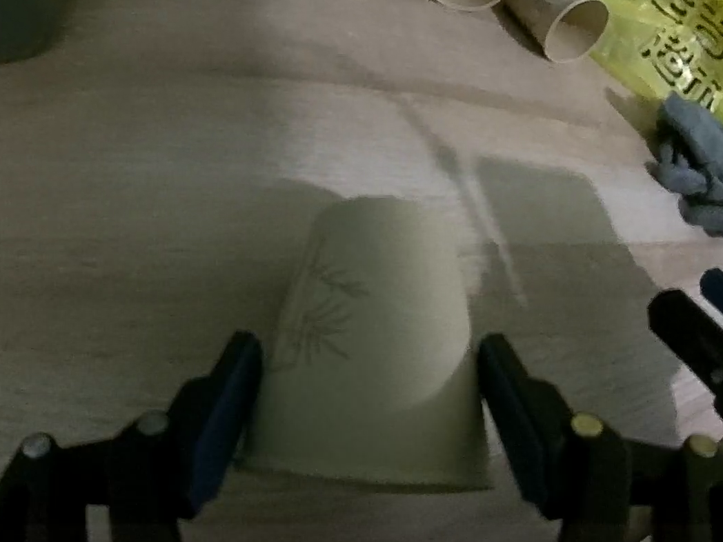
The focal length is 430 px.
For the yellow plastic bag near column 687, row 6 and the cup near column 369, row 392, whose distance to the camera is larger?
The yellow plastic bag.
What width must the gripper clear to close on the cup near column 369, row 392?
About 52 millimetres.
Give me the depth of the grey glove near column 703, row 165.
About 267 millimetres.
